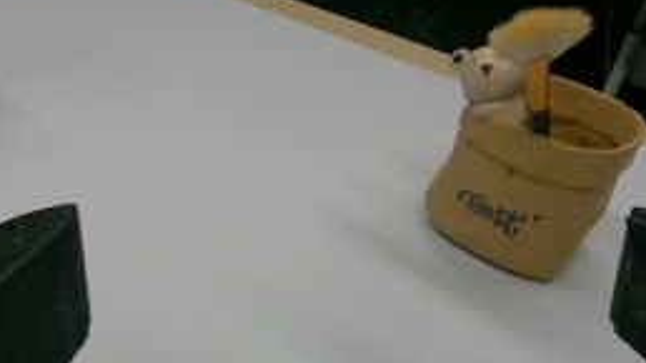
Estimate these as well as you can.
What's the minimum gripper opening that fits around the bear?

0.026 m

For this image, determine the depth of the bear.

0.230 m

